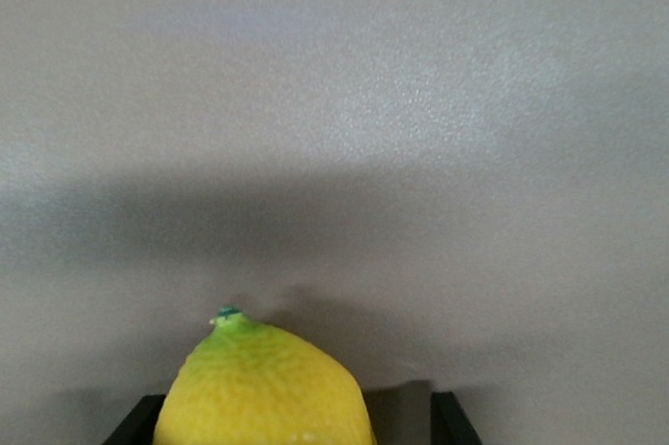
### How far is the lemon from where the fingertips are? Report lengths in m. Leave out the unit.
0.06

